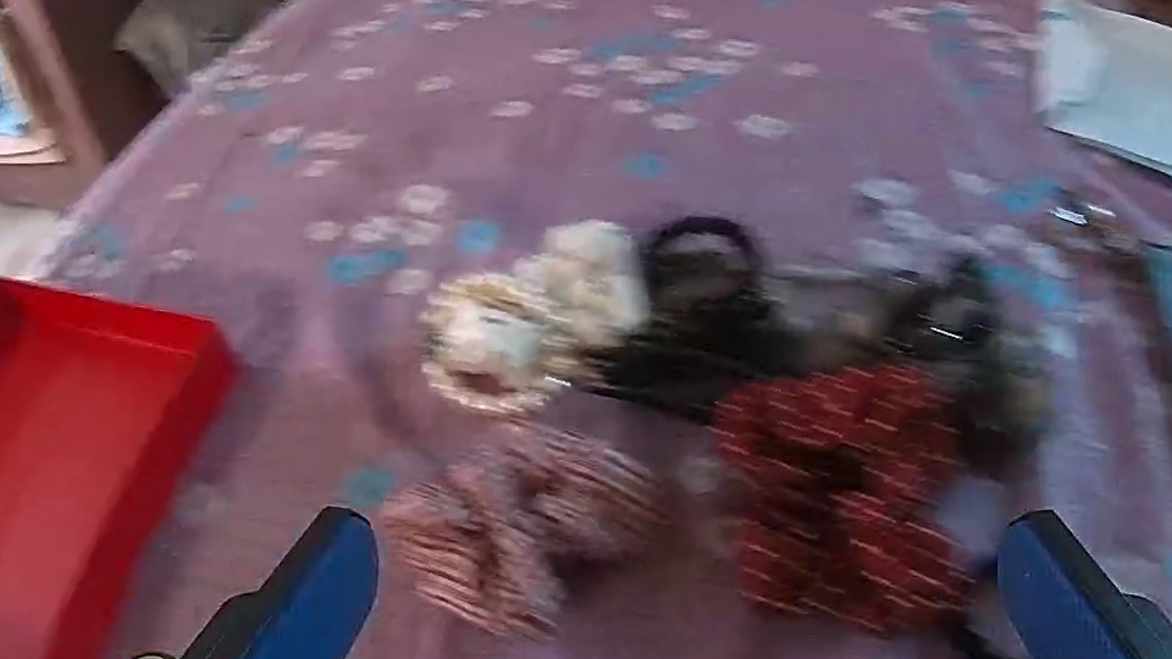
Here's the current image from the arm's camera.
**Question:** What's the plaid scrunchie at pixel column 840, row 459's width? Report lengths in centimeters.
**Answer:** 6.8 centimeters.

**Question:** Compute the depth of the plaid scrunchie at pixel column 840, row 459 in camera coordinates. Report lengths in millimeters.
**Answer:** 237 millimeters.

